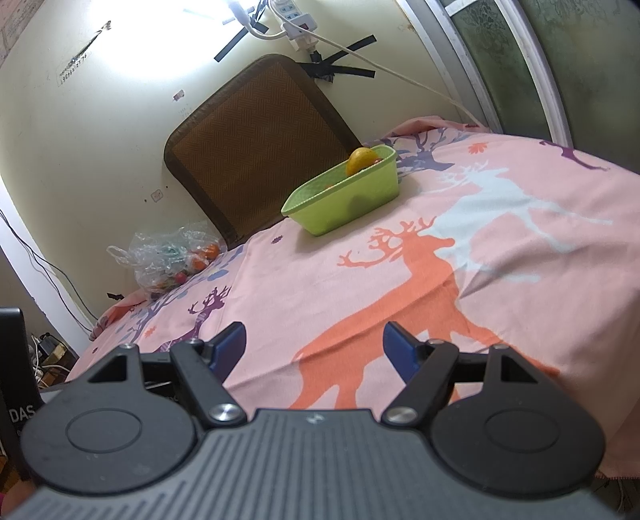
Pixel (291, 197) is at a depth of 46.5 centimeters.
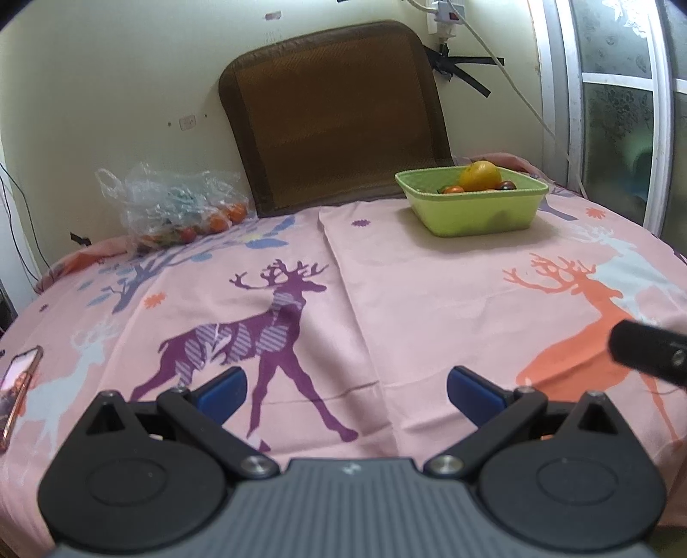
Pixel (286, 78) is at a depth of 45.2 centimeters.
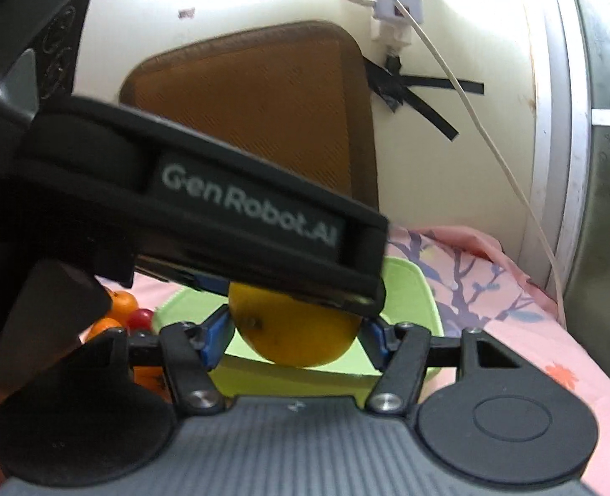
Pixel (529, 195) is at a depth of 39.6 centimeters.
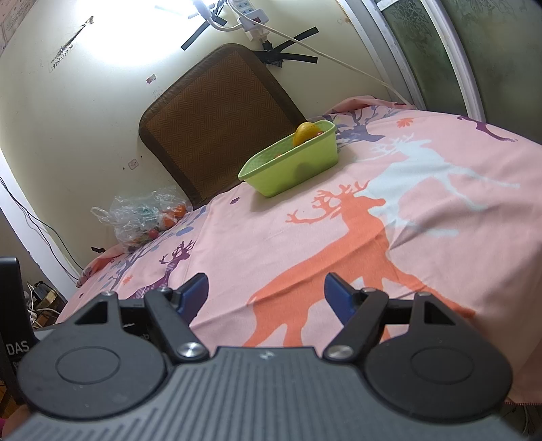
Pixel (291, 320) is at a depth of 17.6 centimeters.
